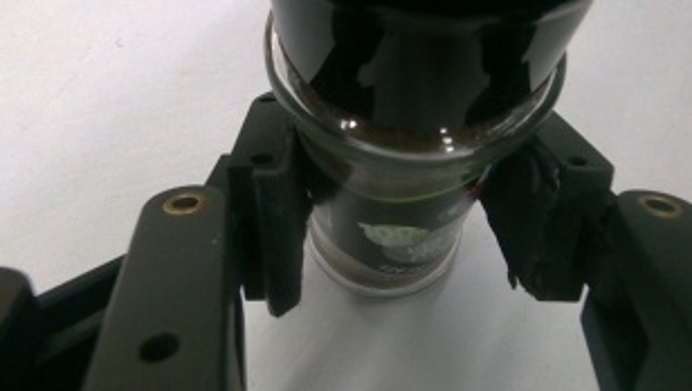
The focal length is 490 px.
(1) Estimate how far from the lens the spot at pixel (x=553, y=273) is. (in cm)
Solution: About 7.3 centimetres.
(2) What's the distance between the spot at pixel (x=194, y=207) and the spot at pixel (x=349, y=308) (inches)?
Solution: About 2.8 inches.
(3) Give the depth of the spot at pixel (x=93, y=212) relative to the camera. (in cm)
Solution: About 14.1 centimetres.
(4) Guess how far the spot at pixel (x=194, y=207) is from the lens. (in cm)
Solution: About 6.7 centimetres.
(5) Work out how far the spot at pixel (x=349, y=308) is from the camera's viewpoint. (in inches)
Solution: About 5.1 inches.
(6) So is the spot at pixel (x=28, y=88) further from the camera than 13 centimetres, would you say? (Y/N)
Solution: Y.
